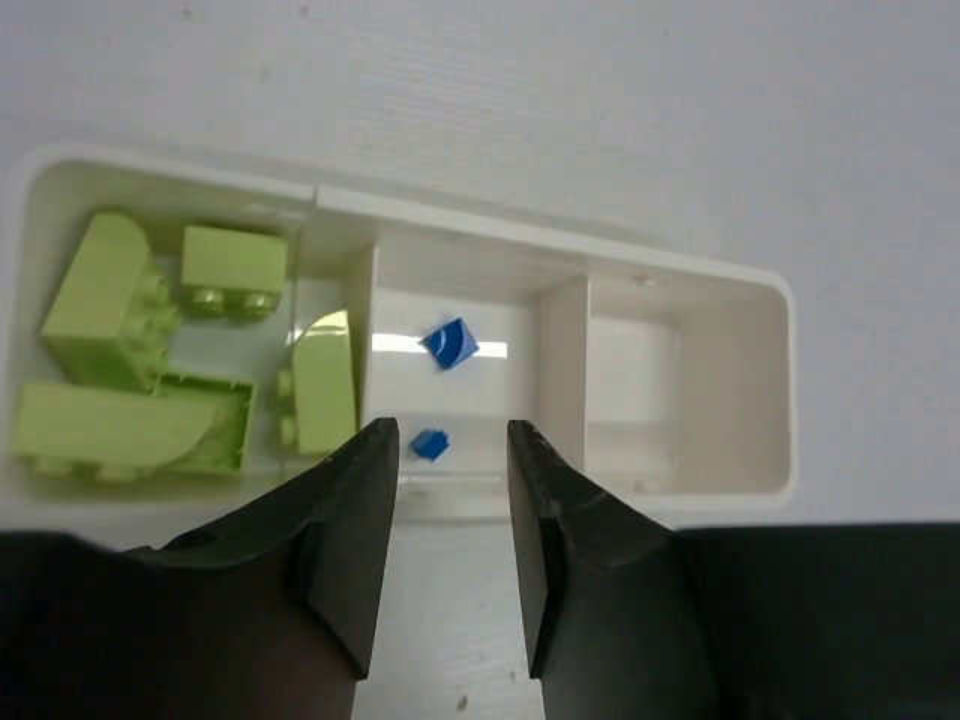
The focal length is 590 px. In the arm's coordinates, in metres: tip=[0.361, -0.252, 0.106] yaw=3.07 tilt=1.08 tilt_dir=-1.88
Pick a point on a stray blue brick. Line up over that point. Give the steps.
Stray blue brick: at (452, 344)
Going straight down, the gripper lands at: (376, 440)
Gap right in the picture ≈ 0.028 m
Gap up in the picture ≈ 0.038 m
Picture right, in the arm's axes = (cos(yaw), sin(yaw)) = (cos(3.07), sin(3.07)) = (-0.997, 0.072)
Picture up, in the arm's axes = (-sin(yaw), cos(yaw)) = (-0.072, -0.997)
Move = gap right · picture right + gap up · picture up = 0.028 · (-0.997, 0.072) + 0.038 · (-0.072, -0.997) = (-0.031, -0.036) m
New position = tip + move = (0.361, -0.252) + (-0.031, -0.036) = (0.330, -0.288) m
Distance to move = √((-0.031)² + (-0.036)²) = 0.048 m
Lined up before the move (within 0.02 m)? 0.048 ≥ 0.02, so no
